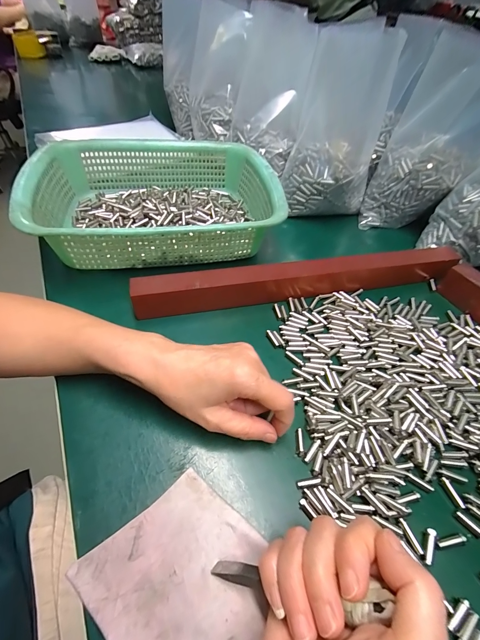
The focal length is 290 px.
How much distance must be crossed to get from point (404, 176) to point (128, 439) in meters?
0.473

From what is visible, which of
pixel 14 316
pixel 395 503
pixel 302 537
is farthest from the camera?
pixel 14 316

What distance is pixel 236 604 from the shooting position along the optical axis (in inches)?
6.71

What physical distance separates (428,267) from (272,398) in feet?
0.976

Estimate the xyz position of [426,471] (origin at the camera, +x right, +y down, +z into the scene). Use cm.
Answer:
(14.5, 11.7, 22.2)

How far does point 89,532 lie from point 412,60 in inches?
25.21

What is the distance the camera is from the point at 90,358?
22.0cm

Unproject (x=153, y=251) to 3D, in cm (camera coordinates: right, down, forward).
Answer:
(-9.9, -7.8, 32.5)

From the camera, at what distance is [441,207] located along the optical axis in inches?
15.57

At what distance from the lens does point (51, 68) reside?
1028 mm

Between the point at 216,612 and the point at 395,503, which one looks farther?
the point at 395,503

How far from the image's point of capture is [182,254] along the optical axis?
33.8cm

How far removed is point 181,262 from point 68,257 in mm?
121

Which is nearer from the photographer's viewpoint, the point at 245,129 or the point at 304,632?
the point at 304,632

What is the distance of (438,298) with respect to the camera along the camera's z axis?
14.02 inches

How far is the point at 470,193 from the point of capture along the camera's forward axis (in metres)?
0.361

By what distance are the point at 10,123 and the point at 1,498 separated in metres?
2.160

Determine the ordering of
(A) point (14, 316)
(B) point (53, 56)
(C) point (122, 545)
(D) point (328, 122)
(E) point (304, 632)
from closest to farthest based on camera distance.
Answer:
(E) point (304, 632) < (C) point (122, 545) < (A) point (14, 316) < (D) point (328, 122) < (B) point (53, 56)

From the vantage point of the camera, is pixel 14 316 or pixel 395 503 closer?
pixel 395 503

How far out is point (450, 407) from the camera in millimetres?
257

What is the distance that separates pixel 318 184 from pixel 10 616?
574mm

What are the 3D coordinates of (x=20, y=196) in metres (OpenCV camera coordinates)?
(-0.227, -0.128, 0.295)

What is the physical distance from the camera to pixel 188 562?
0.181 m
